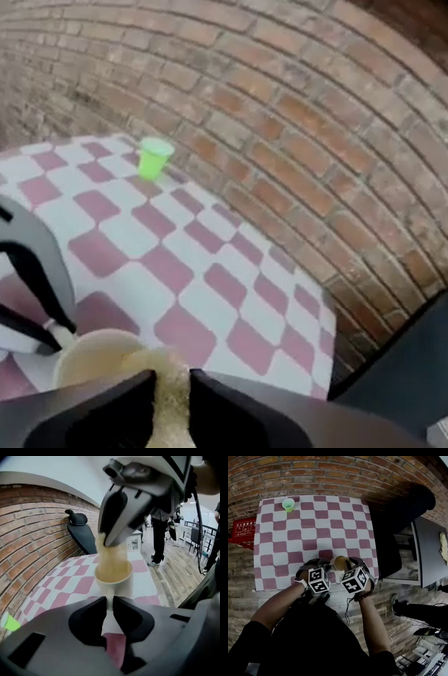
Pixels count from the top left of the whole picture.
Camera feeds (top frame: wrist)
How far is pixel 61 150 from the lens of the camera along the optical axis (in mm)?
417

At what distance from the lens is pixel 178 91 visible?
1.739ft

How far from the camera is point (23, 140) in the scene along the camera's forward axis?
36.07 inches

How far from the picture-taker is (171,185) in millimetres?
524

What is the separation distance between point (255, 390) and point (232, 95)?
558 millimetres

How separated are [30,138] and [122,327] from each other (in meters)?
1.301

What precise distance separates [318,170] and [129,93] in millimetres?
570

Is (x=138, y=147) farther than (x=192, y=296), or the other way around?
(x=138, y=147)

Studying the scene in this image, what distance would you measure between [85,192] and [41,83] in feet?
2.966

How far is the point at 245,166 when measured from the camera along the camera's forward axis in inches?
21.13

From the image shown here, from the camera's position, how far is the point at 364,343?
53.7 centimetres

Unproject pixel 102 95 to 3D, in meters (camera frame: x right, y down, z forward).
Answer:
(-0.384, -0.461, 0.620)

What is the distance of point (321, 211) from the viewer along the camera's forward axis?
0.499 m

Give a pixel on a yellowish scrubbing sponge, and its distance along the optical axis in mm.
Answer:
(164, 444), 74 mm

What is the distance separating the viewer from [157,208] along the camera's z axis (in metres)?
0.430

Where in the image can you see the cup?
(93, 355)

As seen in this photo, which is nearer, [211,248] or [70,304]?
[70,304]

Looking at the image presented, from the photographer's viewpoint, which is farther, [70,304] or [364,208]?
[364,208]

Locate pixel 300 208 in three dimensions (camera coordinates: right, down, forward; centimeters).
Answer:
(18.0, -3.9, 51.7)
